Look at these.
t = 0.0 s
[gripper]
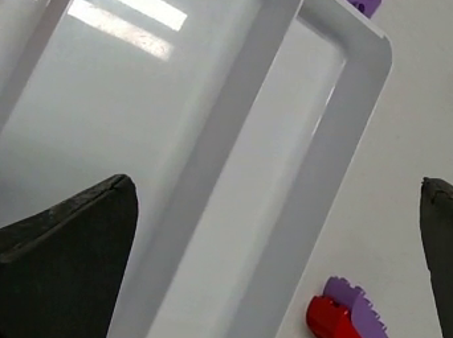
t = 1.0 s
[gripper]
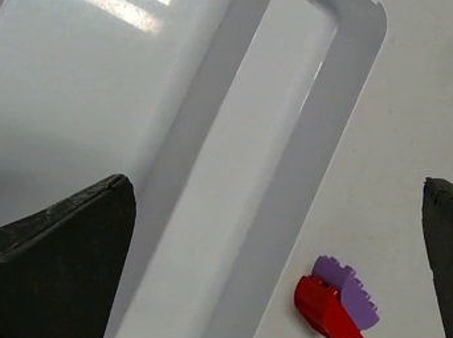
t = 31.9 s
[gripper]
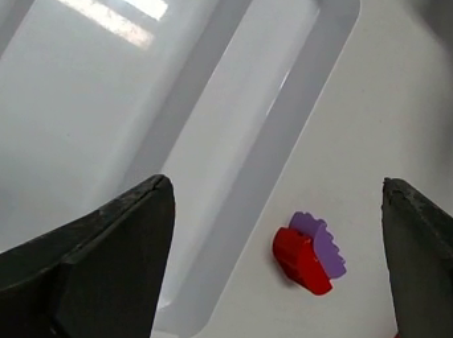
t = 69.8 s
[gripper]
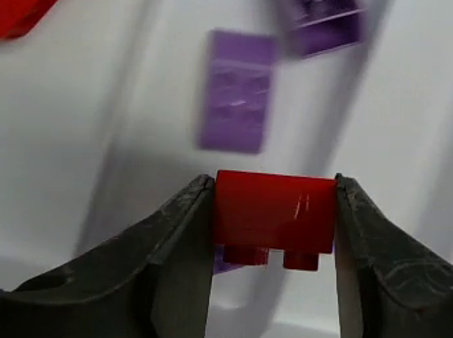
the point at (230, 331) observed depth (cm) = 28.0
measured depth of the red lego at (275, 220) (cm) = 13.4
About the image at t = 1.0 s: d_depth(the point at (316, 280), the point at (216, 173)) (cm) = 6.3
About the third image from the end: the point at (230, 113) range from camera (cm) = 30.3
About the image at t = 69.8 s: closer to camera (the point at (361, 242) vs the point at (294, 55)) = point at (361, 242)
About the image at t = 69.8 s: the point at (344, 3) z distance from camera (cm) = 22.6
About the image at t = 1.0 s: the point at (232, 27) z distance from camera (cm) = 27.1
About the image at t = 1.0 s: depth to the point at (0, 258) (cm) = 9.3
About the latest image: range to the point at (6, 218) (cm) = 28.0
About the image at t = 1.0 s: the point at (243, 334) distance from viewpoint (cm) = 31.5
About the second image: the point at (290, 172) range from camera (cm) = 32.4
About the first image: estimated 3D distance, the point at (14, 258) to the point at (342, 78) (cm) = 28.9
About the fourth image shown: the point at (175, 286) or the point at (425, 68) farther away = point at (425, 68)
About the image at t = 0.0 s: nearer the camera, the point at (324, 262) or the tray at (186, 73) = tray at (186, 73)
